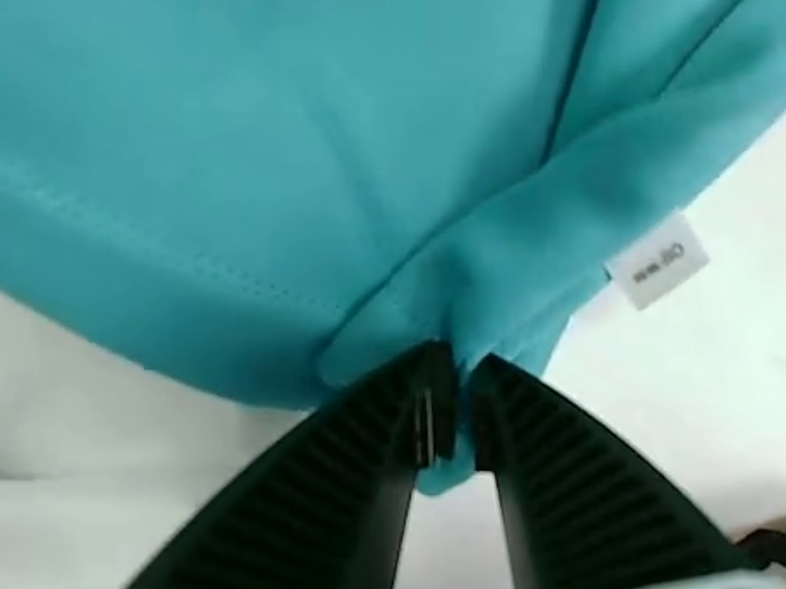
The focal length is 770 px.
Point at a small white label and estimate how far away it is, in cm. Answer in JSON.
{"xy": [658, 262], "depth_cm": 14.7}
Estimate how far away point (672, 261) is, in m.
0.148
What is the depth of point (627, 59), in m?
0.124
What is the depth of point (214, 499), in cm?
9.3
